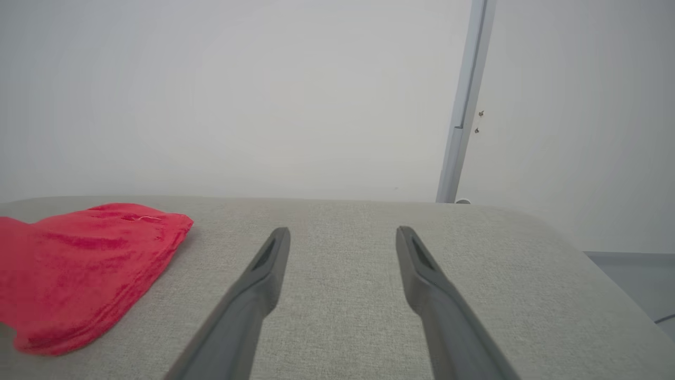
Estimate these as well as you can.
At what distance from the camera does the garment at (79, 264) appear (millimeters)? Depth: 244 mm.
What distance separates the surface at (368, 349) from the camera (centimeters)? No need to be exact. Close to 22 cm.
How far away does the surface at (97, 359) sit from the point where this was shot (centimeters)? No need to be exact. About 21 cm.
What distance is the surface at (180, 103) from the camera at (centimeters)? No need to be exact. Looks like 57 cm.
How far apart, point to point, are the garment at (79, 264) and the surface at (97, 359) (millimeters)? The distance is about 92 mm.
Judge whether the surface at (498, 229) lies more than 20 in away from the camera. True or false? false
